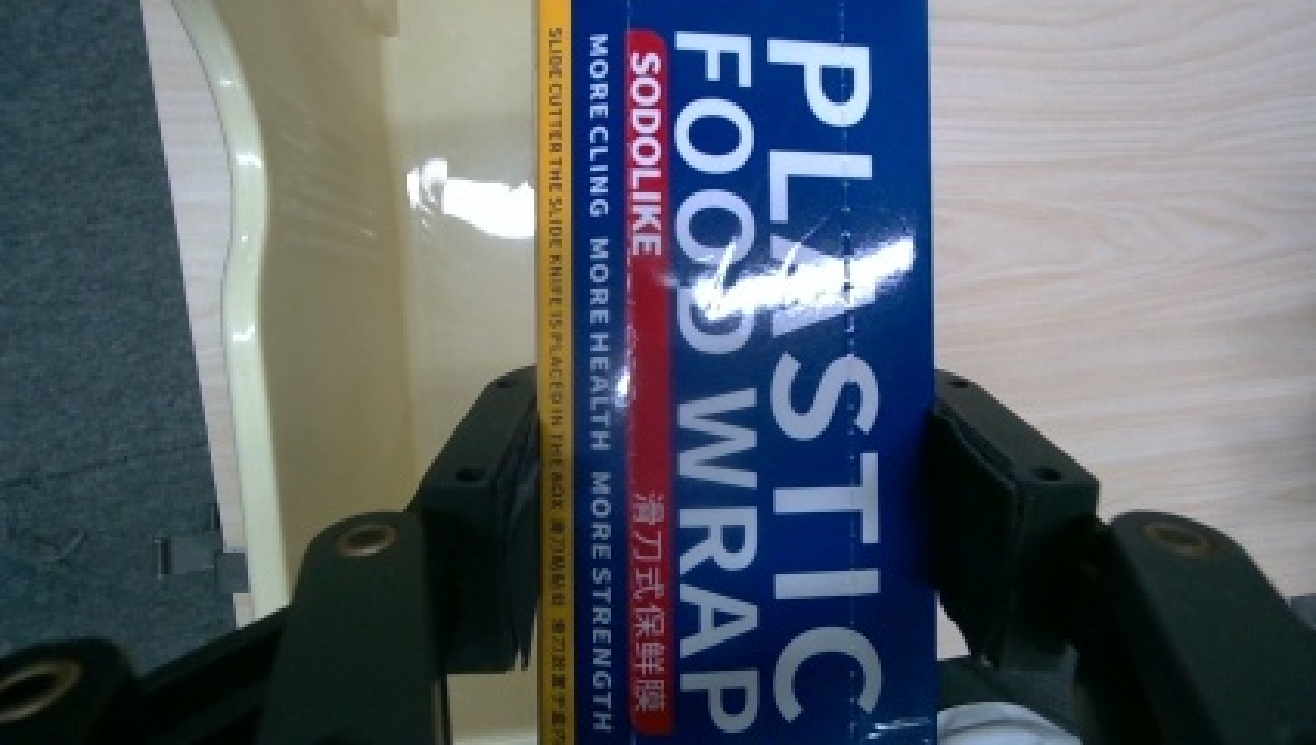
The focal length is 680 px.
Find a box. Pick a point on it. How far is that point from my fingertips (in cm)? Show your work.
Where the fingertips would meet: at (715, 417), depth ≈ 11.4 cm
Box: at (737, 628), depth ≈ 8.7 cm
Forward = object depth − fingertip depth = 8.7 − 11.4 = -2.7 cm
Right of the fingertips ≈ 0.1 cm
Down from the fingertips ≈ 2.6 cm
Distance = √(forward² + right² + down²) = √((-2.7)² + 0.1² + 2.6²) = 3.7 cm
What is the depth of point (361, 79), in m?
0.296
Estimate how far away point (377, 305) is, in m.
0.293
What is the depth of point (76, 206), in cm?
87.1
